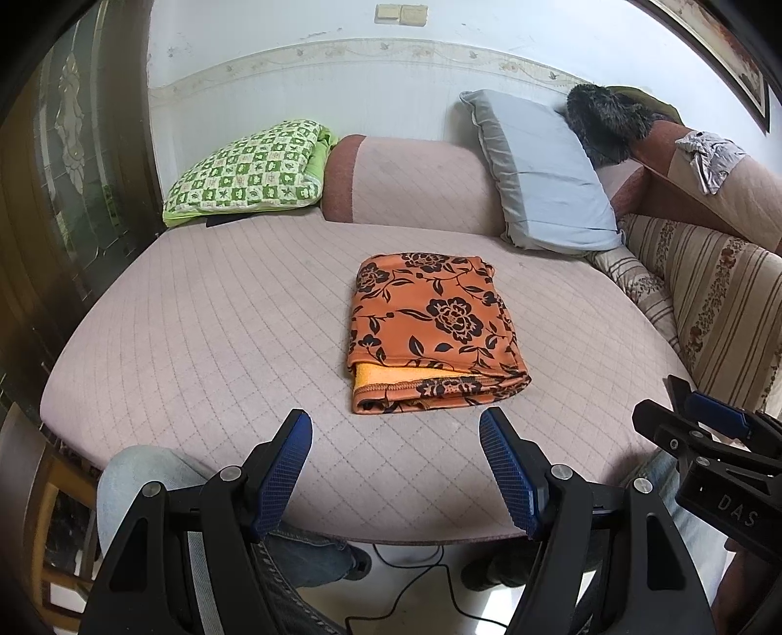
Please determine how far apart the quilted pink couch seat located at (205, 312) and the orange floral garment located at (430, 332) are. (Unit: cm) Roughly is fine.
around 43 cm
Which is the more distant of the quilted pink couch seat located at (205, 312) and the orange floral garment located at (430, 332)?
the quilted pink couch seat
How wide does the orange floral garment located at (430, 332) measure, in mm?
around 256 mm
